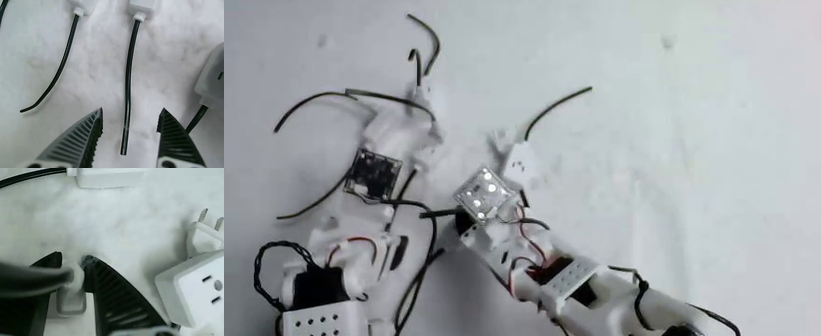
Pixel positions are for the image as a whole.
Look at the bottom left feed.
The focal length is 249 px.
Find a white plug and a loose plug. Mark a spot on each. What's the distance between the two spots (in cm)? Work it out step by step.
White plug: at (71, 303), depth ≈ 12.0 cm
Loose plug: at (201, 234), depth ≈ 16.7 cm
Gap in the image plane ≈ 9.2 cm
Depth gap = 16.7 − 12.0 = 4.7 cm
Total distance = √(gap in the image plane² + depth gap²) = √(9.2² + 4.7²) = 10.3 cm
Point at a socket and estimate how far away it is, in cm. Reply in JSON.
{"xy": [208, 287], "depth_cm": 13.7}
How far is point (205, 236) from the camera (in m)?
0.167
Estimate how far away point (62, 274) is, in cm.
11.3
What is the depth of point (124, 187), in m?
0.190
